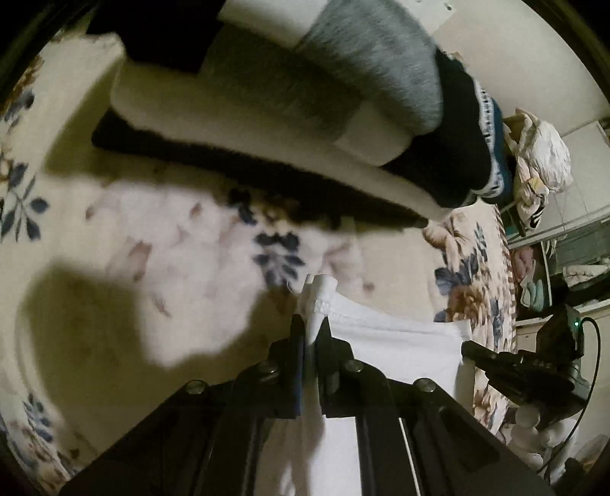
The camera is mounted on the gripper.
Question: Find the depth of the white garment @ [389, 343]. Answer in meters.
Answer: 0.170 meters.

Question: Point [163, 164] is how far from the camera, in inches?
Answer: 5.4 inches.

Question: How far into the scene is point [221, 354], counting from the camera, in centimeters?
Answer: 12.7 centimeters.

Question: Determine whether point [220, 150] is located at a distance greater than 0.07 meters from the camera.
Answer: Yes.

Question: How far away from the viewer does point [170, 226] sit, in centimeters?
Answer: 13.1 centimeters.

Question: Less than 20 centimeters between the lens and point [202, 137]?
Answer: Yes.

